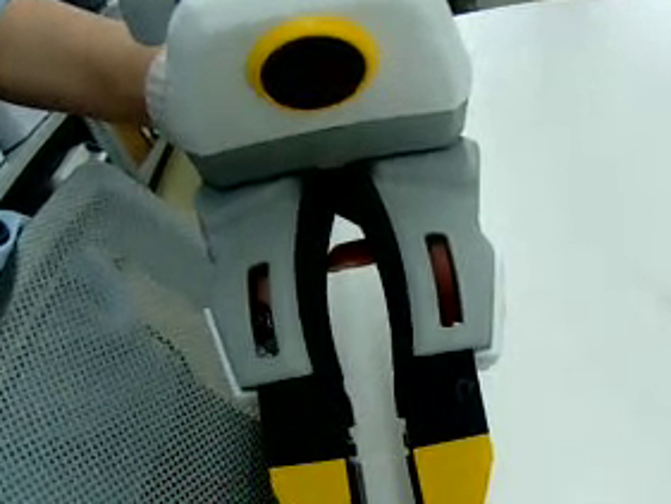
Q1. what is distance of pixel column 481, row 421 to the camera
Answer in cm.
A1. 11.9 centimetres

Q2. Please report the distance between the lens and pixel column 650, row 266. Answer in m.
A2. 0.256 metres

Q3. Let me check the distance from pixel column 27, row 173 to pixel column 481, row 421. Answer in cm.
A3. 202.0 centimetres

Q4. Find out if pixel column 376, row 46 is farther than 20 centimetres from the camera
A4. No

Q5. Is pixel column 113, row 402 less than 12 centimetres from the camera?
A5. No

